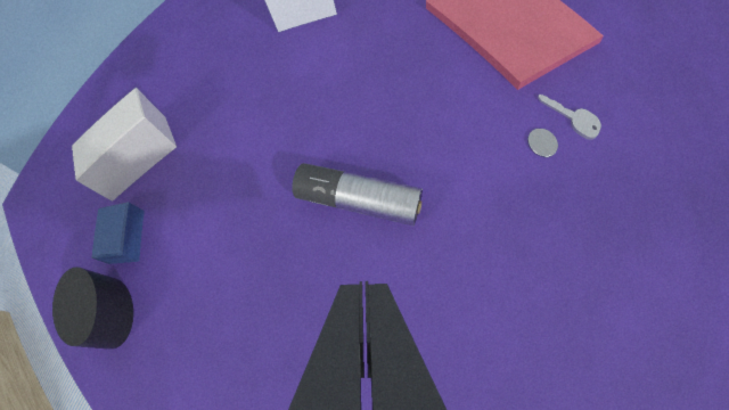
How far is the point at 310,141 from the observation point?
0.23 metres

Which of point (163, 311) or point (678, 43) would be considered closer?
point (163, 311)

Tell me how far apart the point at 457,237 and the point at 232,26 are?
267 mm

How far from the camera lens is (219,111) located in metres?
0.25

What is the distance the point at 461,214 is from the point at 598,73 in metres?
0.17

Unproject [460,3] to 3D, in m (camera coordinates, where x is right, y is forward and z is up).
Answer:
(0.077, 0.248, 0.161)

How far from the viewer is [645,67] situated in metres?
0.22

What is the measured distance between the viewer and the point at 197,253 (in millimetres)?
209

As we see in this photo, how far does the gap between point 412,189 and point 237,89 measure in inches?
6.39

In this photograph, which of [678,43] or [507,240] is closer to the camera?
[507,240]

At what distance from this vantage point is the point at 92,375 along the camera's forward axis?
0.19m

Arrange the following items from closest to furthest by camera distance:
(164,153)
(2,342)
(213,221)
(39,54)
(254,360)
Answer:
(254,360)
(213,221)
(164,153)
(39,54)
(2,342)

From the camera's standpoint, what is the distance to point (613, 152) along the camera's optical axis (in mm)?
197

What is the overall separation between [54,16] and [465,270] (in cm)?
58.5

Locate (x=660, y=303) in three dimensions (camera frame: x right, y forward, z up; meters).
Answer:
(0.180, 0.159, -0.060)

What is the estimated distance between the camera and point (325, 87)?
9.50 inches

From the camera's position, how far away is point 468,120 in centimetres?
21.8
